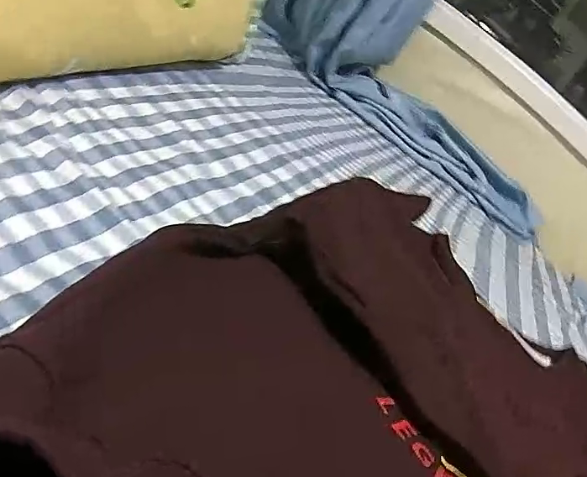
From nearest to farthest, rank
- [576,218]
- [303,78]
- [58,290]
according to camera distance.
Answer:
[58,290] < [303,78] < [576,218]

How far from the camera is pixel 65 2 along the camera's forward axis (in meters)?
0.45

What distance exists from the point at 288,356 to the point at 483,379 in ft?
0.64

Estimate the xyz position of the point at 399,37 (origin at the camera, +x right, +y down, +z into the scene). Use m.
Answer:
(0.227, -0.426, 1.253)

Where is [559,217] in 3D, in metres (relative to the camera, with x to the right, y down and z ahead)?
(0.613, -0.070, 1.353)

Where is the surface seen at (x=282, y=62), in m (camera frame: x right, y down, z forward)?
(-0.014, -0.346, 1.191)

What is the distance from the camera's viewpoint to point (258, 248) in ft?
1.36

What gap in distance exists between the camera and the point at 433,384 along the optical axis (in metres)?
0.40

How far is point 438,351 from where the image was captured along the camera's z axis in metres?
0.43

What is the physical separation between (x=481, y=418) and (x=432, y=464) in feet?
0.25

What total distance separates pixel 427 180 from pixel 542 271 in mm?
308

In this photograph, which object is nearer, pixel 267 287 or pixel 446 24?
pixel 267 287

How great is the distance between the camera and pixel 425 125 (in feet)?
4.22

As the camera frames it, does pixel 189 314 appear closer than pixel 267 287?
Yes

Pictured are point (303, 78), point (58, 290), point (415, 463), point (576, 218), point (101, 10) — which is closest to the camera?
point (58, 290)

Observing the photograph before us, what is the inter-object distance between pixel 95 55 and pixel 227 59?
1.286 feet

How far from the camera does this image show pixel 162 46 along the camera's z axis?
627 mm

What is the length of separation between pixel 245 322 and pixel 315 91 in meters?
0.87

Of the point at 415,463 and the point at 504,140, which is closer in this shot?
the point at 415,463

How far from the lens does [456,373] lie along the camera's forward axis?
421mm

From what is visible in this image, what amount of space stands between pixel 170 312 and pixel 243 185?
25.4cm

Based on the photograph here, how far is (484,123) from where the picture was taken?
4.426 ft

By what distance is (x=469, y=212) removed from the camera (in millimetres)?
1162
